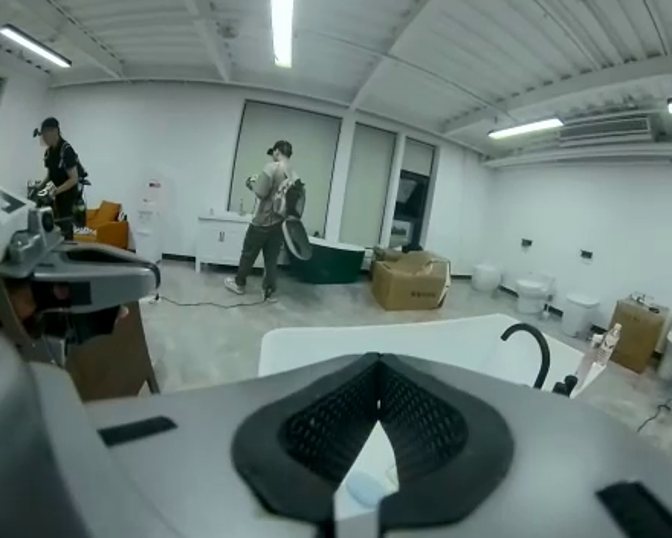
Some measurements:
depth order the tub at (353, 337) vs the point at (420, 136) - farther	The point at (420, 136)
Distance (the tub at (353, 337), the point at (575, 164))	4.09 meters
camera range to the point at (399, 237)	4.22 meters
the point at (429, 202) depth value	3.87 meters
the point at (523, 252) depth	3.21 meters
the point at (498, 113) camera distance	2.06 meters
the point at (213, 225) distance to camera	2.95 meters
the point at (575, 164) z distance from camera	2.11 meters
